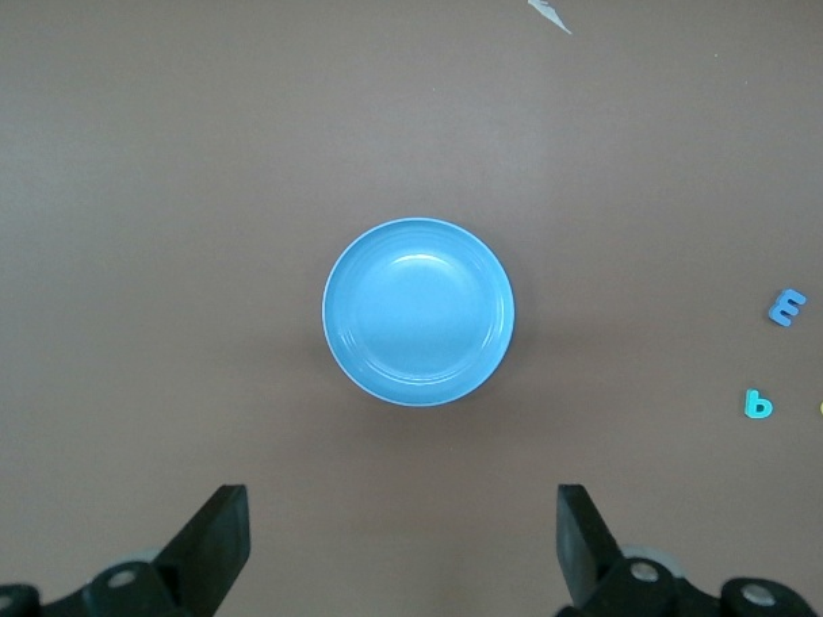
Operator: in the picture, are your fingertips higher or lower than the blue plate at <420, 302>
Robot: lower
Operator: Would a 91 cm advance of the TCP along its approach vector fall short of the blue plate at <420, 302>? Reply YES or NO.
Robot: NO
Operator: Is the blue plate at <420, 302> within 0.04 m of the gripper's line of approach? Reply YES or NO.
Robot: YES
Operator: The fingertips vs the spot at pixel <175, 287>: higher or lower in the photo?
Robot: lower
